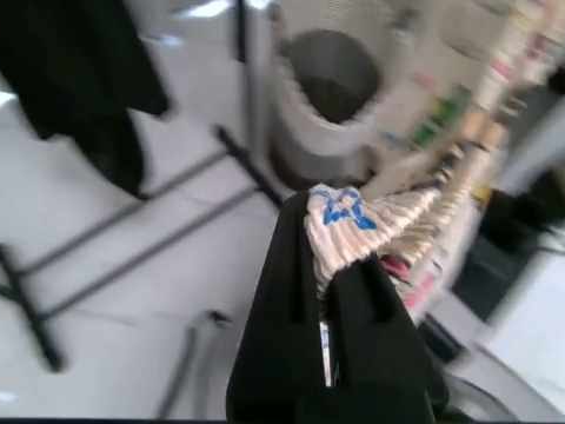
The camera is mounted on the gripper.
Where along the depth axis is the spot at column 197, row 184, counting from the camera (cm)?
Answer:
118.8 centimeters
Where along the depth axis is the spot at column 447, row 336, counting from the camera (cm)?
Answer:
53.7 centimeters
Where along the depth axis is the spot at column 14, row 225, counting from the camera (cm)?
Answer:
108.7 centimeters
